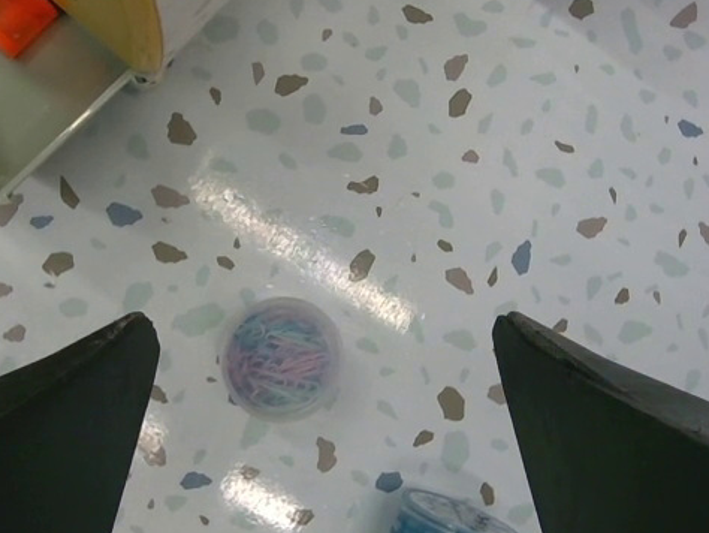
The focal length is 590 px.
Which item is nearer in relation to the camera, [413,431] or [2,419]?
[2,419]

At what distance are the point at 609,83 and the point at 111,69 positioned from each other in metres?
0.31

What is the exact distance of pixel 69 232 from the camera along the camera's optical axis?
0.31 meters

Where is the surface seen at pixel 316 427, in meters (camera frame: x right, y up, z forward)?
(-0.022, -0.091, 0.334)

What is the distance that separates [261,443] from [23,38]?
0.794ft

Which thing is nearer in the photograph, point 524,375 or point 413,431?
point 524,375

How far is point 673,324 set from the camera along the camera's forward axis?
39.2 centimetres

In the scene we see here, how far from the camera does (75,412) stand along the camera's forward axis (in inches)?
3.98

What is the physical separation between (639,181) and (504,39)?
0.422 ft

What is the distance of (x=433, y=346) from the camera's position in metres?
0.35

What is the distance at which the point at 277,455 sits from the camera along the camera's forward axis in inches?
12.91

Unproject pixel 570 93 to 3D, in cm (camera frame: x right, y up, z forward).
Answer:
(14.0, 11.2, 38.3)

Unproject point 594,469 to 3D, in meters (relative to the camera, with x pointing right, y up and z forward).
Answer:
(0.039, -0.033, 0.098)

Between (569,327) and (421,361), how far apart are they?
10.0 centimetres

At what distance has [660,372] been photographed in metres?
0.39

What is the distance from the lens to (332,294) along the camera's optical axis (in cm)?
34.0

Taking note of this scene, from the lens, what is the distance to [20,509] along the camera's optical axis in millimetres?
83

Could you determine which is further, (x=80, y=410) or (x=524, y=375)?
(x=524, y=375)

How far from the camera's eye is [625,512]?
8.8cm

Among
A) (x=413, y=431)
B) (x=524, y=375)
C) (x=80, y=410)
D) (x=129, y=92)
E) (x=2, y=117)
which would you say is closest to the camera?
(x=80, y=410)

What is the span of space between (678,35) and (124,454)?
1.433ft

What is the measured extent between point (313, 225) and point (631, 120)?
226 millimetres

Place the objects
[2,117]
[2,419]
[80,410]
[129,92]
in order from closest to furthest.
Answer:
[2,419] → [80,410] → [2,117] → [129,92]
